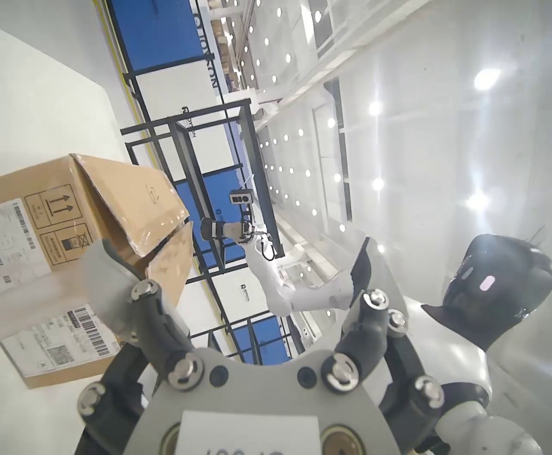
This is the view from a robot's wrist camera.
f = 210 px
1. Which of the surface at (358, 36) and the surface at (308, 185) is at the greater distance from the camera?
The surface at (308, 185).
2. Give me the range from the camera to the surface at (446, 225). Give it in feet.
13.4 feet.
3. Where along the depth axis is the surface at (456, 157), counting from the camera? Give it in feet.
12.5 feet.
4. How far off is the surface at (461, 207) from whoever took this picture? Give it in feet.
13.2 feet.
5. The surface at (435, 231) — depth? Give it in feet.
14.1 feet.
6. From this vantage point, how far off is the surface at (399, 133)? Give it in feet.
14.4 feet.
